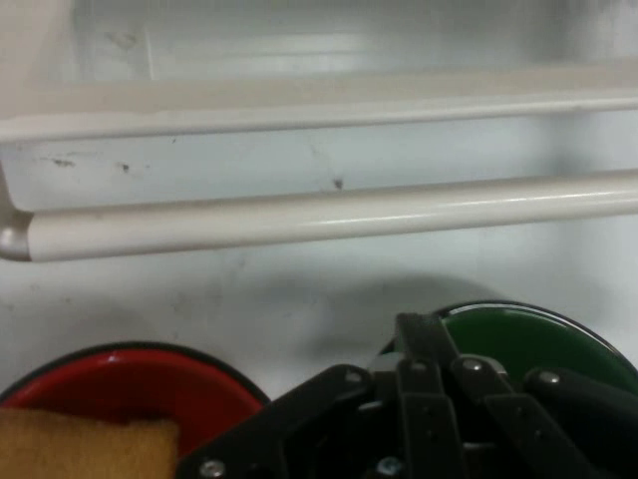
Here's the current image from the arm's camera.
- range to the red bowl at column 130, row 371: 285 mm
